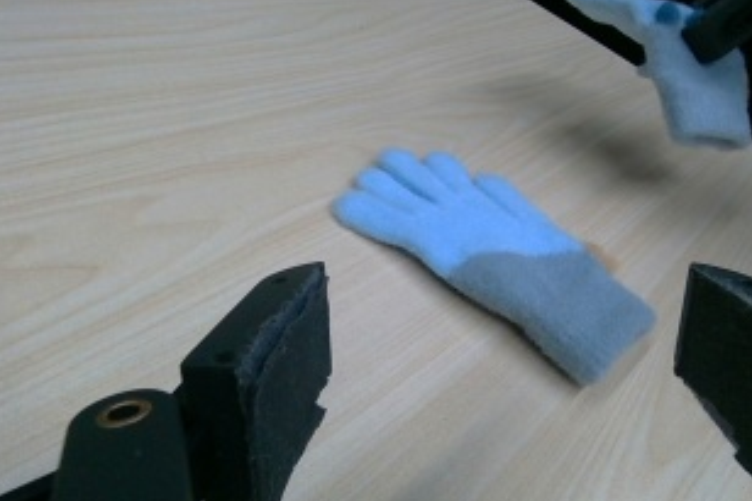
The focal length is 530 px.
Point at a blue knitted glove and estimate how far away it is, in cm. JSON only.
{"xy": [460, 221], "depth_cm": 21.9}
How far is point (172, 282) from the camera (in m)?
0.167
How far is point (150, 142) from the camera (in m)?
0.207
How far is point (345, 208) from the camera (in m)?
0.211
